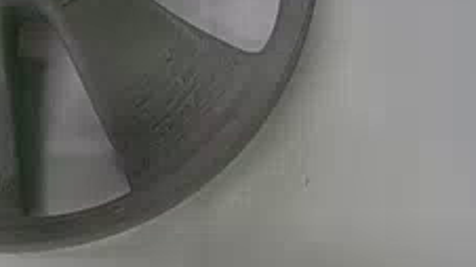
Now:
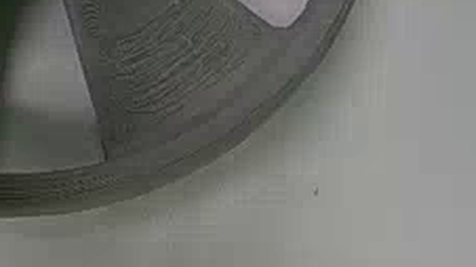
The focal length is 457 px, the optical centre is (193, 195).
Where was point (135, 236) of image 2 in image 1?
[165, 246]
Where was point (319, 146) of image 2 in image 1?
[305, 143]
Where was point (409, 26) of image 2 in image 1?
[367, 25]
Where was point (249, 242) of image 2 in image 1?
[259, 234]
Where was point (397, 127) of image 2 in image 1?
[370, 114]
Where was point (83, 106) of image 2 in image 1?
[104, 149]
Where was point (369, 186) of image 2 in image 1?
[354, 169]
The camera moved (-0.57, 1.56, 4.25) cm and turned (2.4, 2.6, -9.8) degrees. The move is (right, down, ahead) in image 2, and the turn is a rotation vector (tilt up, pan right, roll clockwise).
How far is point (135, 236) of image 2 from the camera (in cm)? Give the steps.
Same point in image 1: (165, 246)
Lens distortion: small
With the camera's turn undone = (165, 246) rotated by (-2.4, -2.6, 9.8) degrees = (134, 258)
Parallax in y = 258 - 236 = 22 px
Pixels from centre = 258 - 195 = 63 px
Depth = (focal length * move down - pixels from centre * move ahead) / parallax = (457 * 1.56 - 63 * 4.25) / 22 = (712.92 - 267.75) / 22 = 445.17 / 22 = 20.2 cm
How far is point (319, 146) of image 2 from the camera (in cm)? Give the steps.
Same point in image 1: (305, 143)
Lens distortion: small
With the camera's turn undone = (305, 143) rotated by (-2.4, -2.6, 9.8) degrees = (289, 180)
Parallax in y = 180 - 146 = 34 px
Pixels from centre = 180 - 195 = -15 px
Depth = (focal length * move down - pixels from centre * move ahead) / parallax = (457 * 1.56 - (-15) * 4.25) / 34 = (712.92 - (-63.75)) / 34 = 776.67 / 34 = 22.8 cm
